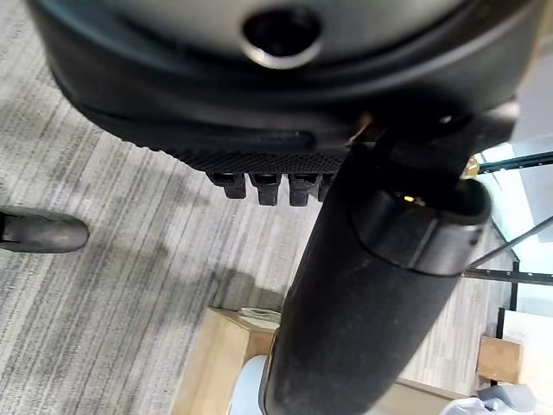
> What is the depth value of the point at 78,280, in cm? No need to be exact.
Approx. 45 centimeters.
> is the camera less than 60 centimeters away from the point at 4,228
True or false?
True.
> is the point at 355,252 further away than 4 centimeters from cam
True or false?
True.
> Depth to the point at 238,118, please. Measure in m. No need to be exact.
Approx. 0.06 meters.
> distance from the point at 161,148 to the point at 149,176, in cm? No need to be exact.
Approx. 50 centimeters.
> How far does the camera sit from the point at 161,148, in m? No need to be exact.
Approx. 0.08 meters.
